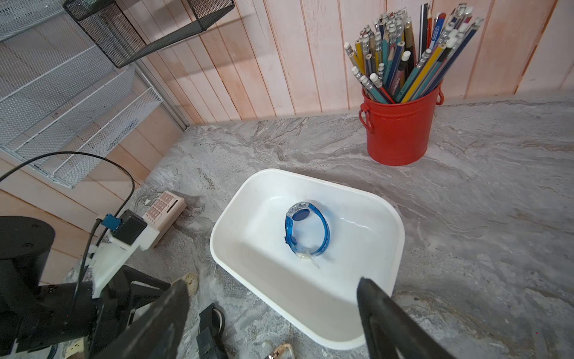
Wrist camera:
the blue watch at 300,211 distance to camera: 32.2 cm
the blue watch at 300,211 side relative to gripper (left/right): right
